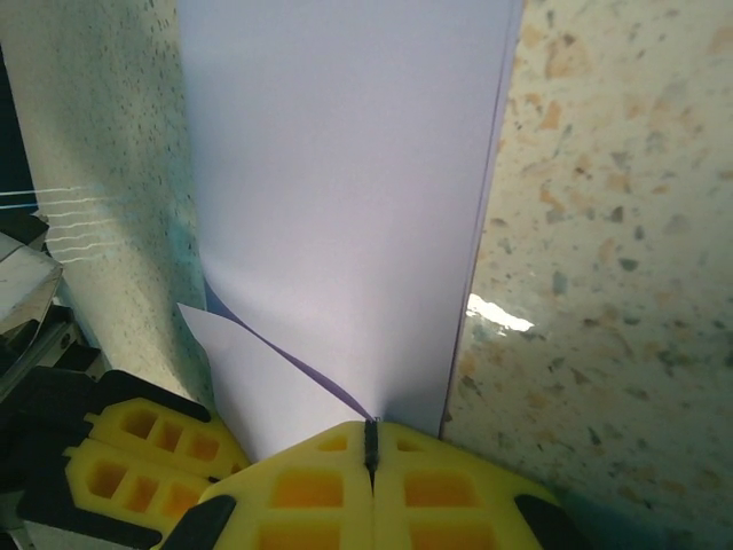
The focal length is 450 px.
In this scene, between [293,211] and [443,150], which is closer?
[443,150]

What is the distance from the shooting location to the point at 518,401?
0.220 feet

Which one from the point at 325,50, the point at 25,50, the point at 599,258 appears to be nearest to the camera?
the point at 599,258

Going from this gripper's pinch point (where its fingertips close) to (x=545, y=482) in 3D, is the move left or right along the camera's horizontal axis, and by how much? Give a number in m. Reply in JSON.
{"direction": "right", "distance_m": 0.025}

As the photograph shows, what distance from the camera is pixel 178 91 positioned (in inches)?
5.55

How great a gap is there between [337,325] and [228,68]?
7.1cm

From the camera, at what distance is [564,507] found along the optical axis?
65 mm

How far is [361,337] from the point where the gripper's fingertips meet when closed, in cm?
2.3

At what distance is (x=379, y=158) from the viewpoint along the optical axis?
0.258ft

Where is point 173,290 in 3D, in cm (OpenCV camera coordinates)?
(-8.4, 0.5, 19.2)

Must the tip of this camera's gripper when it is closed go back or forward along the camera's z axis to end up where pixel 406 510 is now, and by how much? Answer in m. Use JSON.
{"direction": "back", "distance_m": 0.034}

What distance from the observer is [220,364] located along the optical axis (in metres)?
0.17

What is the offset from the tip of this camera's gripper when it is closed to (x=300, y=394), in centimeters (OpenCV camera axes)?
(-2.0, -0.4, 2.7)

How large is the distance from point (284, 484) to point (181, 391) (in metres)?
0.17

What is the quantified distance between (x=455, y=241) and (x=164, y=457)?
0.13m

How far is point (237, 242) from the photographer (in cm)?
13.1

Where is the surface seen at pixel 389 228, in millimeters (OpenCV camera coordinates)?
(4, -9, 80)

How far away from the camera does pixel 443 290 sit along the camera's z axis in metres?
0.07

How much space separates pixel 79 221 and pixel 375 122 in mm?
354

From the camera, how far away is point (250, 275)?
13.0 centimetres

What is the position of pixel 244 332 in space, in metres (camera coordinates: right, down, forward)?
(-0.039, 0.017, 0.142)

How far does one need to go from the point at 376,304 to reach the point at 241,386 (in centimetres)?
8.6

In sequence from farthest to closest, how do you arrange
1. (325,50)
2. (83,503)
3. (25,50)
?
(25,50) > (83,503) > (325,50)

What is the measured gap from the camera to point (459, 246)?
0.228 ft

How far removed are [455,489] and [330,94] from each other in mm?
73

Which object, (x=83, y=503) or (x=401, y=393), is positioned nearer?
(x=401, y=393)
